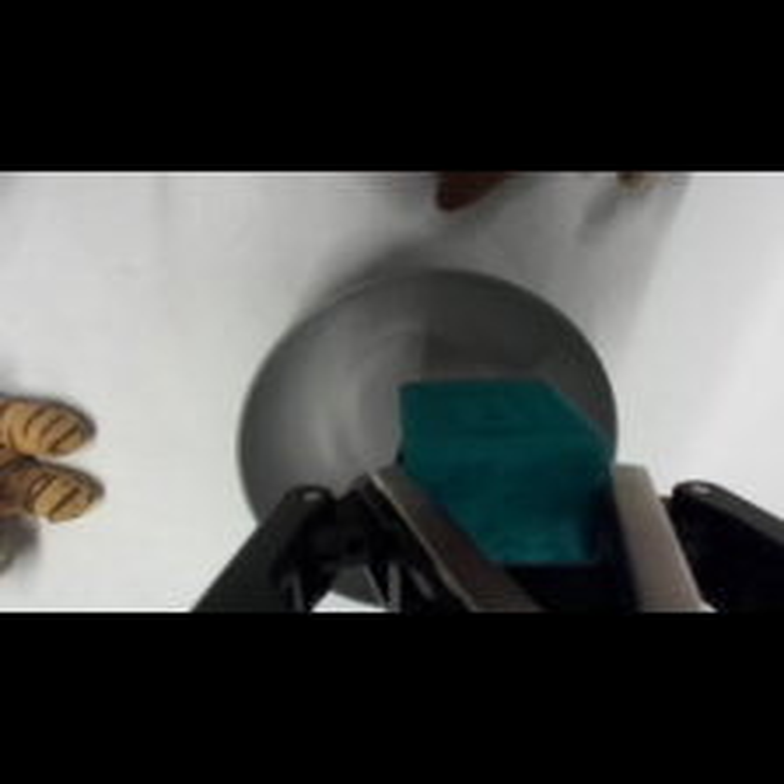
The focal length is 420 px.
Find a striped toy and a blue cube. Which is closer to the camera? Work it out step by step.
Striped toy: at (50, 495), depth ≈ 23.4 cm
Blue cube: at (509, 463), depth ≈ 10.9 cm
Compare the depths: 10.9 < 23.4
Closer to the camera: blue cube
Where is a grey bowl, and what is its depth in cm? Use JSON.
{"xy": [334, 376], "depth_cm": 22.6}
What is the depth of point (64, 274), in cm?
21.9
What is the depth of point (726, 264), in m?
0.225
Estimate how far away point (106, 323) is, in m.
0.227
